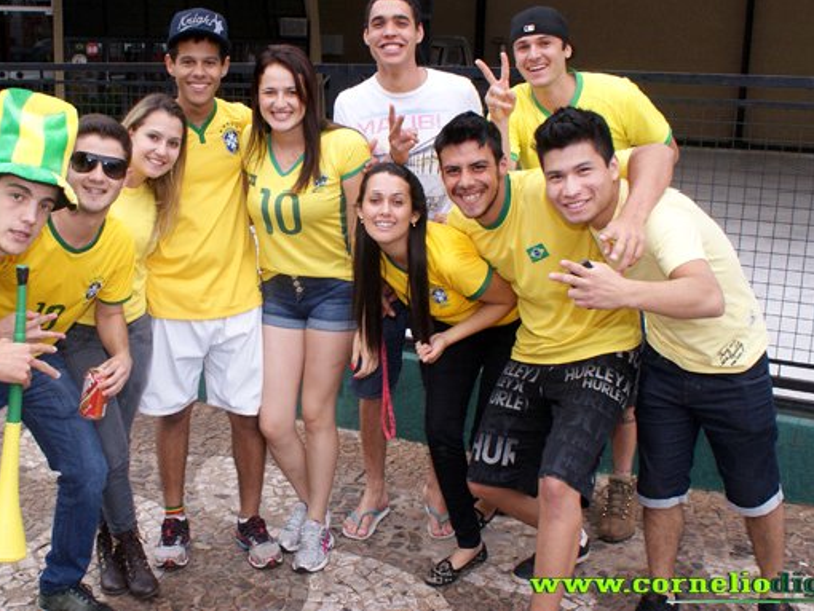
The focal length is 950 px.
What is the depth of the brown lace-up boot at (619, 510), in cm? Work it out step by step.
Opposite edges: (619, 477), (614, 543)
Real span ~ 23.3 cm
Span in pixels = sqrt((619 - 614)**2 + (543 - 477)**2) = 66 px
Depth = focal length * real span / span in pixels = 950 * 23.3 / 66 = 335.4 cm
